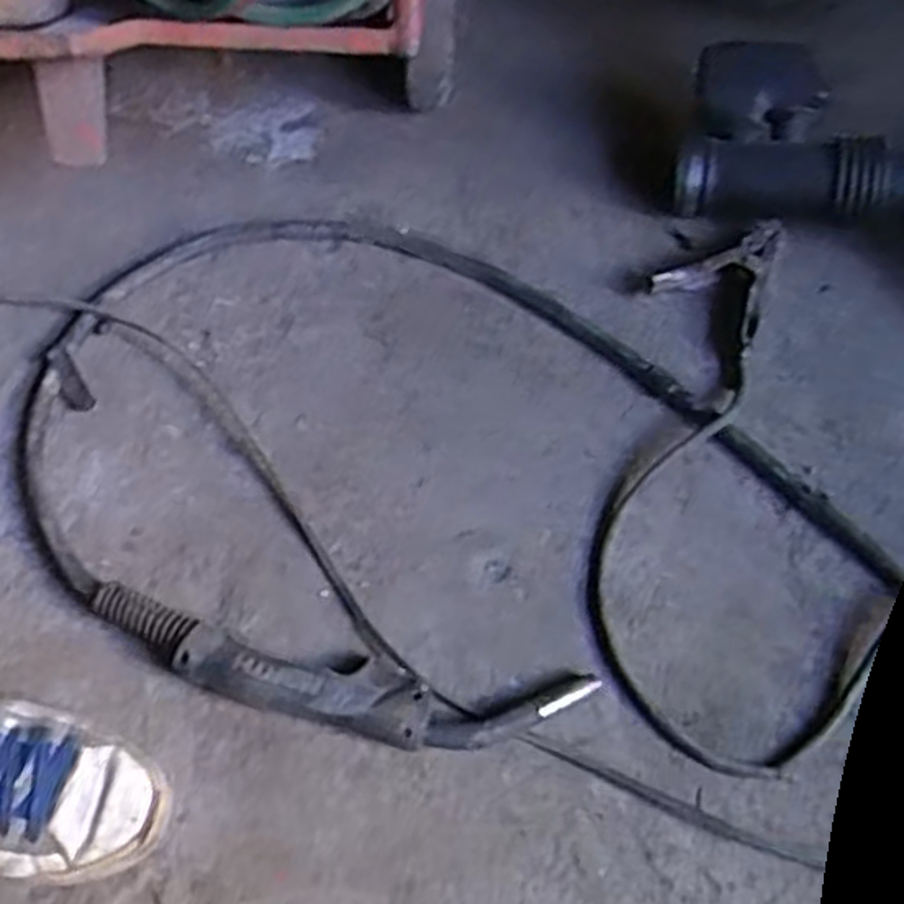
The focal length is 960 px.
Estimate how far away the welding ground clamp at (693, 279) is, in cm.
90.6
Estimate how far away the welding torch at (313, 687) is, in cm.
68.5
